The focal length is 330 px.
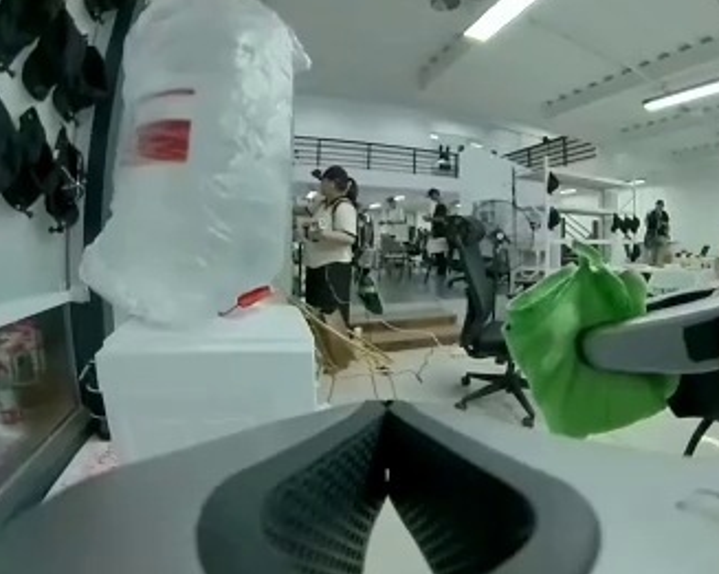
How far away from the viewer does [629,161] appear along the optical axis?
13.487 ft

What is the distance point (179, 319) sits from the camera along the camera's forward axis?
1.387ft

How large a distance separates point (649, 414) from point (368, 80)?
413.7 centimetres

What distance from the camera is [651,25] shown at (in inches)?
64.82

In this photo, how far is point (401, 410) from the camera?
0.104 m

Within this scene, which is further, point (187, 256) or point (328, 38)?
point (328, 38)

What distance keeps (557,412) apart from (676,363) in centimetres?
7.2

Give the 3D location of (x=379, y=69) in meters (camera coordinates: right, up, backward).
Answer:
(0.192, 2.401, -3.178)

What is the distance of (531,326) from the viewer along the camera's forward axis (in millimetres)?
175

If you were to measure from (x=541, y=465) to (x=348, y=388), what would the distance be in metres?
2.255

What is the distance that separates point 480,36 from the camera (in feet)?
6.429

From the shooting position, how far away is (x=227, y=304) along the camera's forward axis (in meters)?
0.449

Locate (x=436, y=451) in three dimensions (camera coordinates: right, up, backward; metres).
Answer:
(0.020, -0.046, -0.086)

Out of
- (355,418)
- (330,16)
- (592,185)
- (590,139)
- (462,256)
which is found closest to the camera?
(355,418)

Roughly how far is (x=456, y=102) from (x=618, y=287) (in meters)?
4.540

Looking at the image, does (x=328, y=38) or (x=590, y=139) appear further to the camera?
(x=590, y=139)

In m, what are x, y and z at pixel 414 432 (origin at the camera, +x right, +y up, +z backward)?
(0.016, -0.043, -0.095)

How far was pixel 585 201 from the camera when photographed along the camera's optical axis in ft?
12.698

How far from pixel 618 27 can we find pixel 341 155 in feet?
12.237

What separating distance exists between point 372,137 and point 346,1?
2.531 m

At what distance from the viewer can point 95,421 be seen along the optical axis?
830 mm

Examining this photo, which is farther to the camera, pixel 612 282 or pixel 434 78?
pixel 434 78

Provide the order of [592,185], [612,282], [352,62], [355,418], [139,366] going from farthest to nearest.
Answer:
1. [592,185]
2. [352,62]
3. [139,366]
4. [612,282]
5. [355,418]
